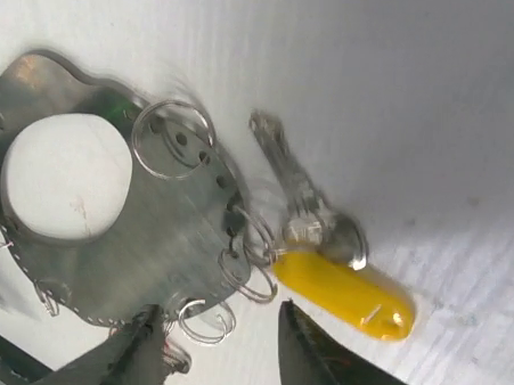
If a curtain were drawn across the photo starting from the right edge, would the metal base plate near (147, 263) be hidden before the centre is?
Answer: no
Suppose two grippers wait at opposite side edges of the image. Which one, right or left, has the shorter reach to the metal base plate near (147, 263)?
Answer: left
